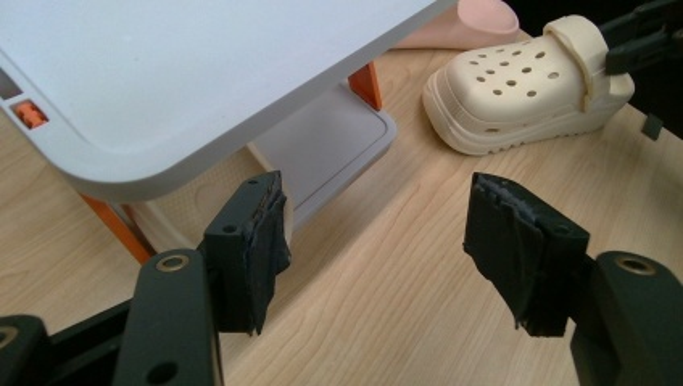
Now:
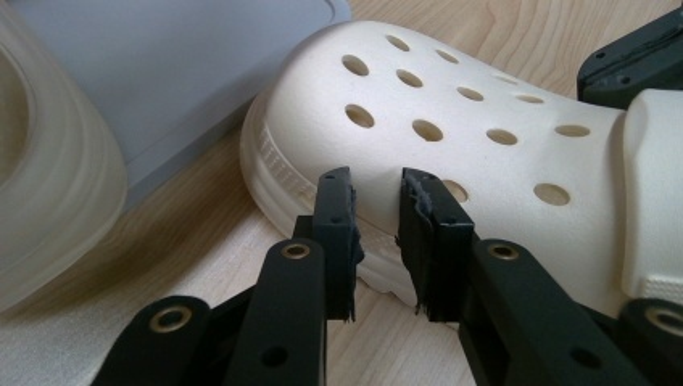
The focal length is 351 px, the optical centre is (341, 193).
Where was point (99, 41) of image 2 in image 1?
[264, 149]
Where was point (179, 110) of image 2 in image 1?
[307, 187]
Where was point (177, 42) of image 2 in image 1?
[303, 148]
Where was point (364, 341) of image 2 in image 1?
[409, 318]
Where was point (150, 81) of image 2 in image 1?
[291, 171]
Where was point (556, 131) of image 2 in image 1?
moved
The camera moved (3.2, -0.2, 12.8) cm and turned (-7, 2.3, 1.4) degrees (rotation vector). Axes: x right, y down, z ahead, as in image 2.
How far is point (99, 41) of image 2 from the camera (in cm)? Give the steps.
In image 1: (264, 149)
Lens distortion: small
Corrected for the turn = (264, 149) rotated by (7, -2.3, -1.4) degrees = (245, 106)
Disparity in x = 245 − 99 = 146 px
Pixels from centre = 245 − 341 = -96 px
Depth = (focal length × move right − pixels from centre × move ahead) ÷ disparity = (351 × 3.2 − (-96) × 12.8) ÷ 146 = (1123.2 − (-1228.8)) ÷ 146 = 2352 ÷ 146 = 16.1 cm
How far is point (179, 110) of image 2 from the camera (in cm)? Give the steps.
In image 1: (307, 187)
Lens distortion: small
Corrected for the turn = (307, 187) rotated by (7, -2.3, -1.4) degrees = (292, 145)
Disparity in x = 292 − 179 = 113 px
Pixels from centre = 292 − 341 = -49 px
Depth = (focal length × move right − pixels from centre × move ahead) ÷ disparity = (351 × 3.2 − (-49) × 12.8) ÷ 113 = (1123.2 − (-627.2)) ÷ 113 = 1750.4 ÷ 113 = 15.5 cm
